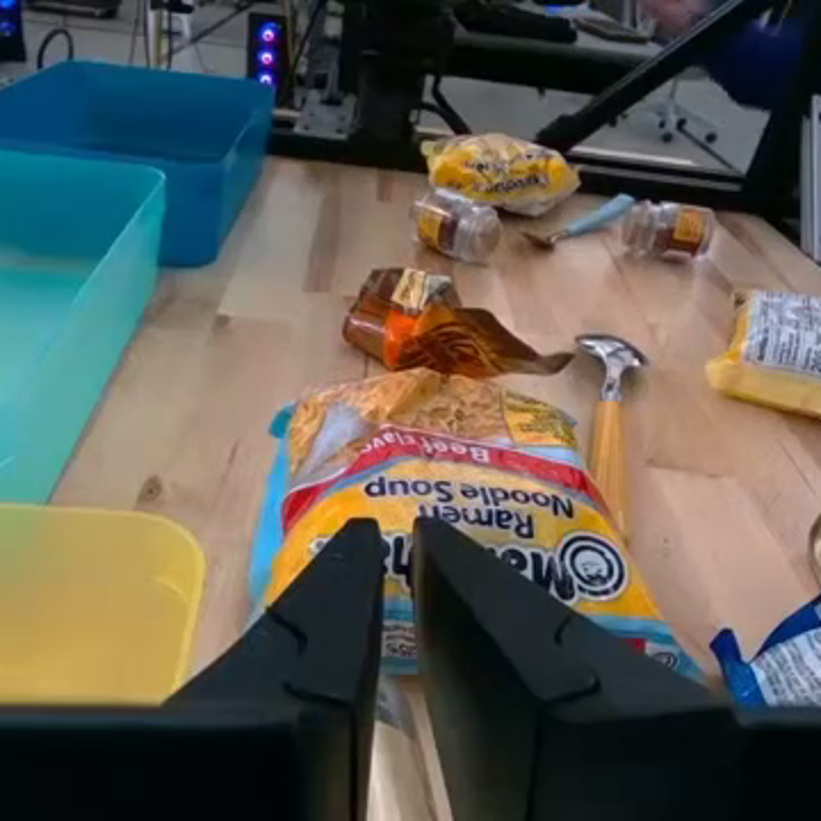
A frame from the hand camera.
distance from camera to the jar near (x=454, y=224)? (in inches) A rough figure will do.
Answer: about 20 in
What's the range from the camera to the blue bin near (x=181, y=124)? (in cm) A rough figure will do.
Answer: about 65 cm
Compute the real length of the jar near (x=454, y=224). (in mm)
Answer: about 65 mm
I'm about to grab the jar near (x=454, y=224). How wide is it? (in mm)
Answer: about 39 mm
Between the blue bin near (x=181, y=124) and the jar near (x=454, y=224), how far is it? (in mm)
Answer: about 289 mm
